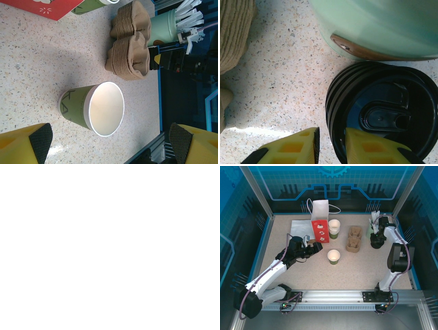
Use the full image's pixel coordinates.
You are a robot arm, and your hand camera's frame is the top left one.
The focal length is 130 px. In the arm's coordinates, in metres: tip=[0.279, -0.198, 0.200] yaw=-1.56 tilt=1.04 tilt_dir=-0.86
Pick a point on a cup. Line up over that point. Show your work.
Cup: at (98, 108)
Spot straight below the gripper: (17, 111)
Error right in the picture ≈ 0.127 m
Error up in the picture ≈ 0.001 m
Picture right, in the arm's axes = (cos(yaw), sin(yaw)) = (cos(-1.56), sin(-1.56)) = (0.011, -1.000)
Picture up, in the arm's axes = (-sin(yaw), cos(yaw)) = (1.000, 0.011)
Move = error right × picture right + error up × picture up = 0.127 × (0.011, -1.000) + 0.001 × (1.000, 0.011) = (0.002, -0.127) m
Target = tip + move = (0.279, -0.198) + (0.002, -0.127) = (0.281, -0.325) m
Distance to move = √(0.002² + (-0.127)²) = 0.127 m
Lined up before the move (within 0.02 m)? 0.127 ≥ 0.02, so no
